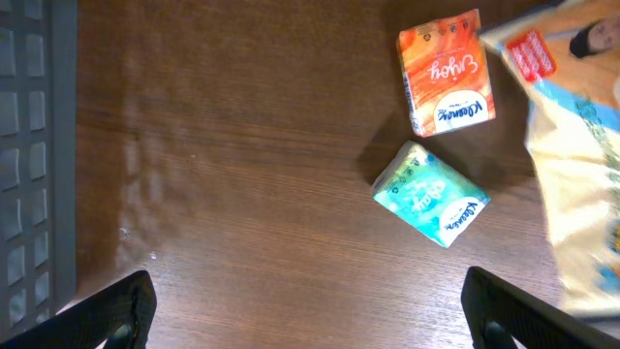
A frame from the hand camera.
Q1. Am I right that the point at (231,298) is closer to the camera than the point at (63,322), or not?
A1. No

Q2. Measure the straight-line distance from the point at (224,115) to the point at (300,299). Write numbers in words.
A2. Eighteen centimetres

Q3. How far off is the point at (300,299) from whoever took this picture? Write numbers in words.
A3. Thirty centimetres

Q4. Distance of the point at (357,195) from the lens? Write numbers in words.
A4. Twenty-seven centimetres

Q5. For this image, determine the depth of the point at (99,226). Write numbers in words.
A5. Thirty centimetres

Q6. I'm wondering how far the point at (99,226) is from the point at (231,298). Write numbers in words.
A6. Fourteen centimetres

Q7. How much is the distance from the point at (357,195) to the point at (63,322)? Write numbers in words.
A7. Twenty-three centimetres

